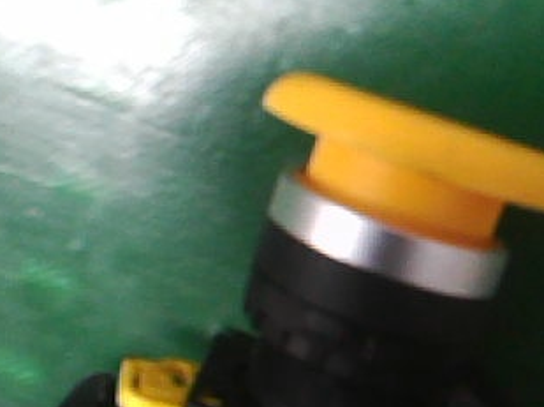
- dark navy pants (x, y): Not in this picture.
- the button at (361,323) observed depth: 0.098 meters.
